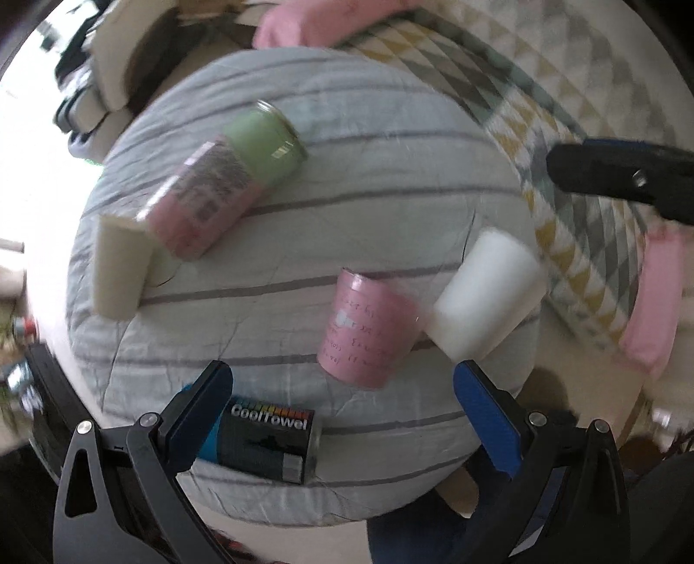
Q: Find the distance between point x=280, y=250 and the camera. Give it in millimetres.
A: The camera is 213 millimetres from point x=280, y=250.
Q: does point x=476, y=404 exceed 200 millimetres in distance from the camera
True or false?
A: False.
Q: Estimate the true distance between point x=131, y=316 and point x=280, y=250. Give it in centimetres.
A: Around 16.0 centimetres.
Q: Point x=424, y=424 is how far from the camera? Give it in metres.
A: Its depth is about 0.202 metres.
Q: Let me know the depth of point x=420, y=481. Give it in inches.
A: Maybe 7.9 inches.
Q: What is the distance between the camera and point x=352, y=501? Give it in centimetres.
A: Close to 19.9 centimetres.
